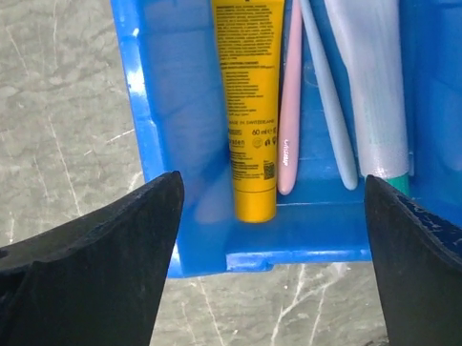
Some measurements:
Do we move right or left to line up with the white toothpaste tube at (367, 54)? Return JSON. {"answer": "right"}
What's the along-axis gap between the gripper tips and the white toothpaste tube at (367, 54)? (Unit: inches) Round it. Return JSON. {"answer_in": 4}
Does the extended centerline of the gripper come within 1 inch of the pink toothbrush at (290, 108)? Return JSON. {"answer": false}
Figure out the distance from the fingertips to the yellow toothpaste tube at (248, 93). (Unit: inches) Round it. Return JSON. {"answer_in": 5}
